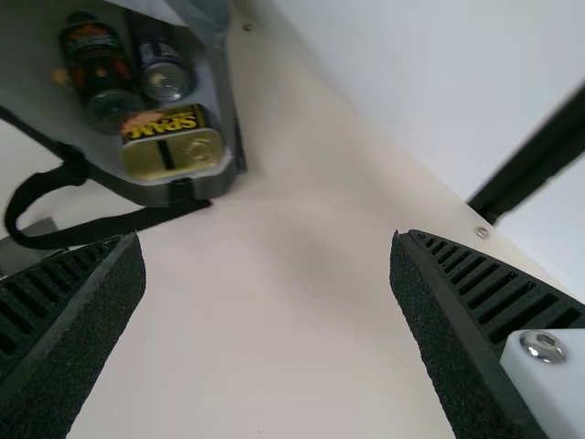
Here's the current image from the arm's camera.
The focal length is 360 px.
- nearest to cam (pixel 107,283|pixel 309,255): pixel 107,283
- nearest to cam (pixel 145,167|pixel 59,334): pixel 59,334
- nearest to cam (pixel 306,198|pixel 345,340): pixel 345,340
- pixel 302,20 depth: 474 mm
- est. distance pixel 345,340 to pixel 59,334: 289 mm
